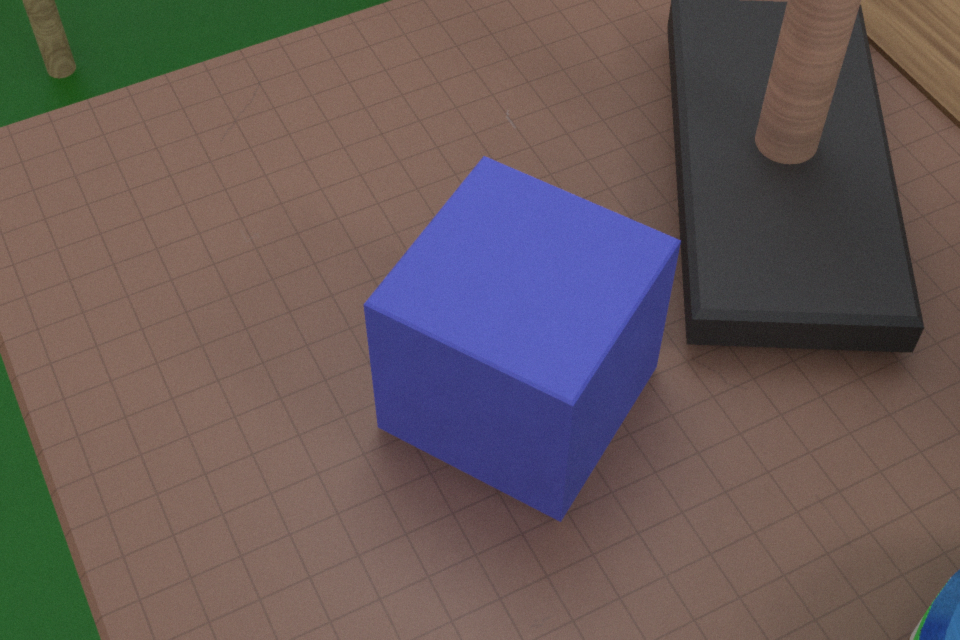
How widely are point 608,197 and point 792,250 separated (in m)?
0.06

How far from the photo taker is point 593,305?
0.29m

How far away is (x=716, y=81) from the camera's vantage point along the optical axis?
38.0cm

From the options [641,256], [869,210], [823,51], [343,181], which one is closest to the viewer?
[641,256]

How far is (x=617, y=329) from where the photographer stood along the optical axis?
0.930ft

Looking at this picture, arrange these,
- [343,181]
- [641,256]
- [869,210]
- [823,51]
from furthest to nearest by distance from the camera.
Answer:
[343,181], [869,210], [823,51], [641,256]

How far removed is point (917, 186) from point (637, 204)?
8.2cm

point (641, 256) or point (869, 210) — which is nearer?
point (641, 256)

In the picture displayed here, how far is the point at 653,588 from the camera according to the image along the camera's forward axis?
0.997 feet

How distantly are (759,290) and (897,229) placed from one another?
4.4 cm

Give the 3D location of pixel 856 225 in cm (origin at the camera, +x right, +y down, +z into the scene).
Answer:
(10.0, -2.5, 34.7)

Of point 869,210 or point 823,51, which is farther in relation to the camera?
point 869,210

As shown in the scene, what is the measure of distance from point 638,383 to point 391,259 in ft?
0.26

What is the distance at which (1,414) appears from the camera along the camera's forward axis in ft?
3.48

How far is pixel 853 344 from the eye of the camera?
33.7cm

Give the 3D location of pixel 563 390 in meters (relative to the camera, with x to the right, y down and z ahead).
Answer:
(0.017, 0.015, 0.274)

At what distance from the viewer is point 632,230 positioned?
0.985ft

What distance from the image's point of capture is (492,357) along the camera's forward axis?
10.98 inches

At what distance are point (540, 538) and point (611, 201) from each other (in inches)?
4.32

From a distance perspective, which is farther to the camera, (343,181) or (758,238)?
(343,181)

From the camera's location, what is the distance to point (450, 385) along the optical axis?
29.4 cm

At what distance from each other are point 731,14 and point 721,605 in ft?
0.61

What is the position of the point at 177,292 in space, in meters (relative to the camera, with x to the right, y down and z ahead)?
(-0.082, -0.007, 0.356)
